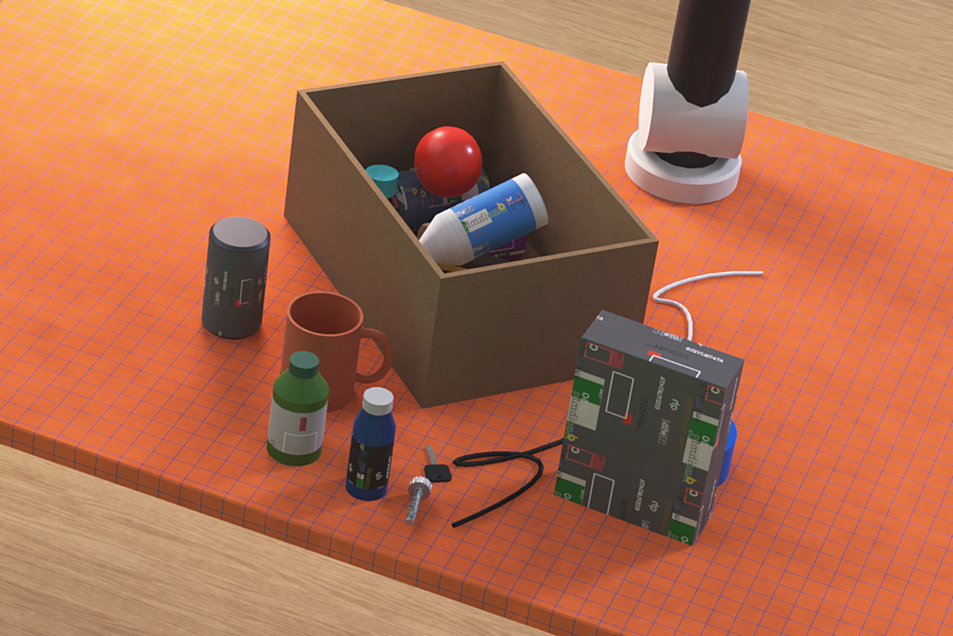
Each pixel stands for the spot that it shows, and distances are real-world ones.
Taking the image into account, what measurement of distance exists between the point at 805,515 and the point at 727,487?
88 millimetres

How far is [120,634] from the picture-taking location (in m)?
4.364

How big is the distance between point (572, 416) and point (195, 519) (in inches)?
59.39

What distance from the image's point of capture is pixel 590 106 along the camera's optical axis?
12.753 feet

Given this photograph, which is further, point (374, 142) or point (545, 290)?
point (374, 142)

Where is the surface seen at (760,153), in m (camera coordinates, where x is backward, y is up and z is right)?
(-3.846, 0.202, 0.349)

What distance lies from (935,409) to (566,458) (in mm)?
480

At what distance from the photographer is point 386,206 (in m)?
3.336

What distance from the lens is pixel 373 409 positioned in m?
3.139

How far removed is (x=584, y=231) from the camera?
3.484 metres

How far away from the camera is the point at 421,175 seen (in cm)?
352.6

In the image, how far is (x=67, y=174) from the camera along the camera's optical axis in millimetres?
3617

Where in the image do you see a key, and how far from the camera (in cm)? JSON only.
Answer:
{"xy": [436, 469], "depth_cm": 324.9}

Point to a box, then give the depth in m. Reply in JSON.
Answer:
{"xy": [647, 427], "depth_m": 3.149}

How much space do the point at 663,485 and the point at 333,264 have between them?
522 mm

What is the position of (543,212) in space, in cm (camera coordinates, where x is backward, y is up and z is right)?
(-337.7, 11.4, 7.3)

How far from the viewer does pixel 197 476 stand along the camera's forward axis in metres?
3.196
